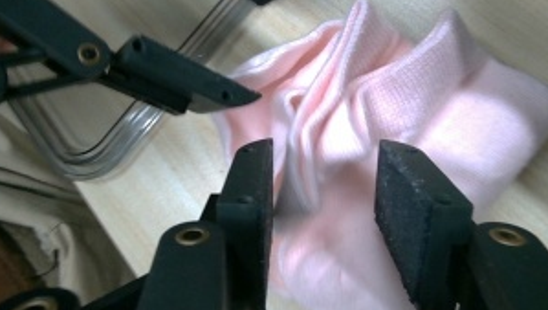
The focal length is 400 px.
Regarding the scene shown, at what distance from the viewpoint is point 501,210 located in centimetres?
12.6

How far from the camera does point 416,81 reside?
100 millimetres

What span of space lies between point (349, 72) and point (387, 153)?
2.9 centimetres

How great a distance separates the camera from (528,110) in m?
0.10

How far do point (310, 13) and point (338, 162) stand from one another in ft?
0.27

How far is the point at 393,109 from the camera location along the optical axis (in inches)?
4.04

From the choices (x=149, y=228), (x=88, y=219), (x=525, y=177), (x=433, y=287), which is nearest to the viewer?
(x=433, y=287)

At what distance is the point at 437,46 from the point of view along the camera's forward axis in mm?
97

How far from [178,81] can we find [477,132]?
0.270ft

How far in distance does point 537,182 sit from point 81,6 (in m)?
0.22

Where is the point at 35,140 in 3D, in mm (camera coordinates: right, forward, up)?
(-119, 204, 7)

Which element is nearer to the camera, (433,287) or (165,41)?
(433,287)

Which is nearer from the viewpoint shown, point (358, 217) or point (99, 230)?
point (358, 217)

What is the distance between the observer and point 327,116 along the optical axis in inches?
4.13

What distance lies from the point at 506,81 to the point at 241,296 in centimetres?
8.6

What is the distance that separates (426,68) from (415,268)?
0.05m

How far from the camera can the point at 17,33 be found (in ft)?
0.29

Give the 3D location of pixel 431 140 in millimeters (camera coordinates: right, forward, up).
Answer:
(42, 103, 4)

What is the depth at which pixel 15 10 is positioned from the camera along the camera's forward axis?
8.7 centimetres

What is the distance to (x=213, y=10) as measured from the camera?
17.9 cm

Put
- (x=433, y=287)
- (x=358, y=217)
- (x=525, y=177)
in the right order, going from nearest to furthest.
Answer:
(x=433, y=287), (x=358, y=217), (x=525, y=177)

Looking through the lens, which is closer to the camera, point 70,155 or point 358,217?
point 358,217

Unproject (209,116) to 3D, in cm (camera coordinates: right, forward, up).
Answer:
(-2.7, 17.2, 1.7)
